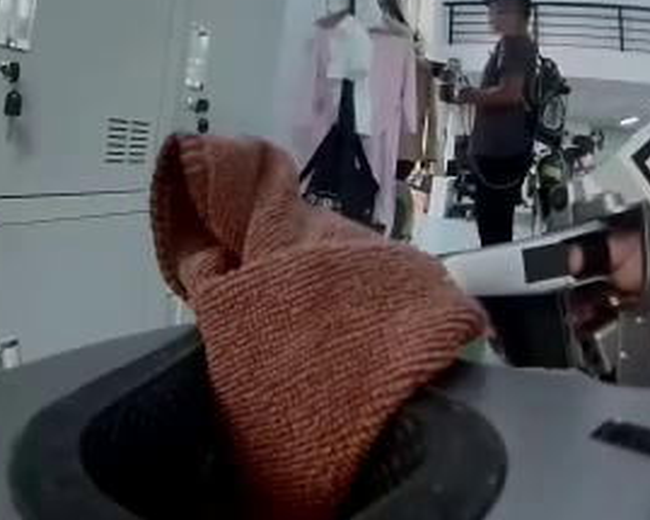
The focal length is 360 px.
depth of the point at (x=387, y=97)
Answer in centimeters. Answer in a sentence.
The distance between the lens and the point at (x=387, y=97) is 148.7 cm.
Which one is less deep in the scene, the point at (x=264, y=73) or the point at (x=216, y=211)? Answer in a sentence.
Comparing the point at (x=264, y=73) with the point at (x=216, y=211), the nearer to the camera is the point at (x=216, y=211).
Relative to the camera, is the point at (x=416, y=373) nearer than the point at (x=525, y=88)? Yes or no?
Yes.
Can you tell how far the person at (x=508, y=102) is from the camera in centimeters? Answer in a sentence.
The person at (x=508, y=102) appears at a camera distance of 151.7 cm.
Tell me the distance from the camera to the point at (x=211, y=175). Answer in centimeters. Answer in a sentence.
The point at (x=211, y=175) appears at a camera distance of 9.3 cm.
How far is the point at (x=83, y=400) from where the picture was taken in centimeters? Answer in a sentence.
In this image, the depth of the point at (x=83, y=400) is roughly 6.8 cm.
